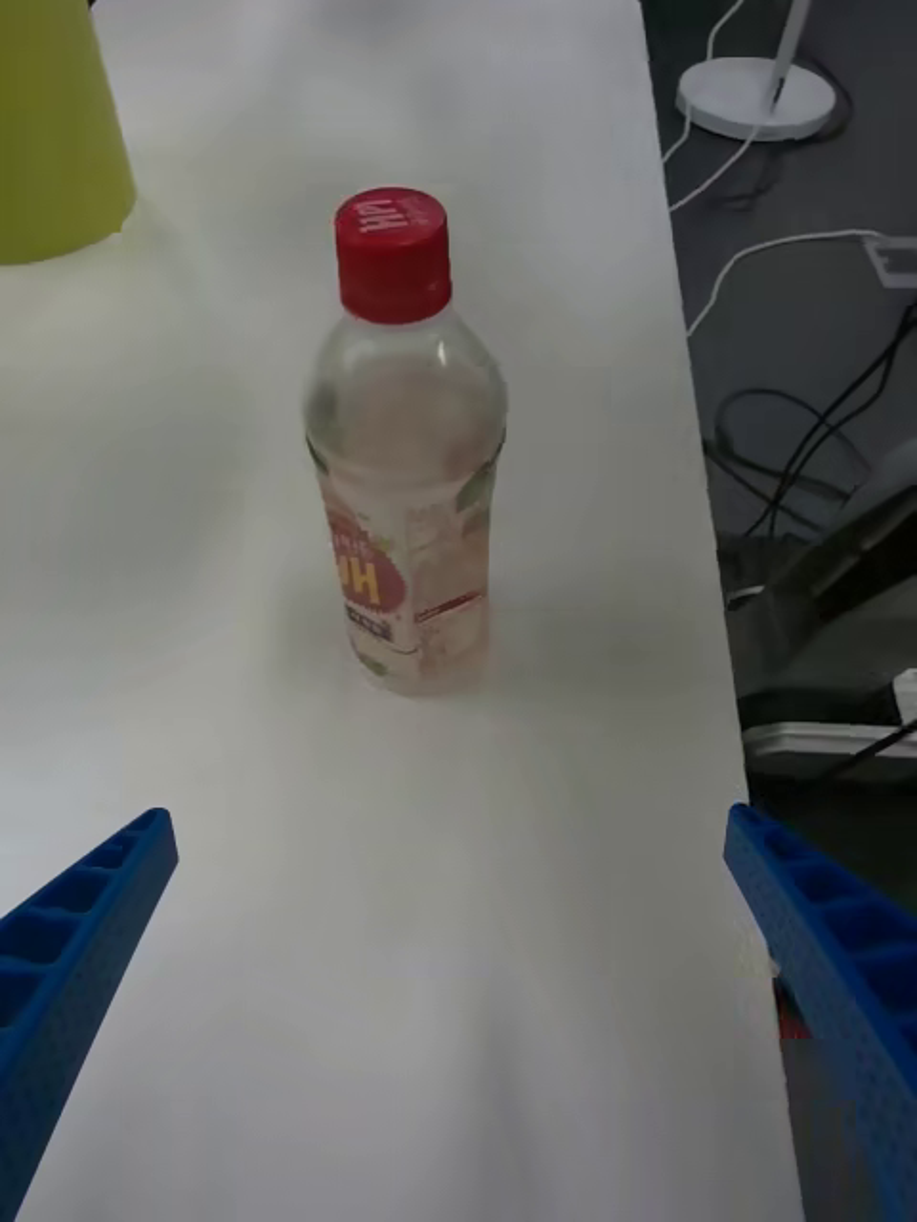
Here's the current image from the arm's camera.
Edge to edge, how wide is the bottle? approx. 6 cm
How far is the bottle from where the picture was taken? approx. 23 cm
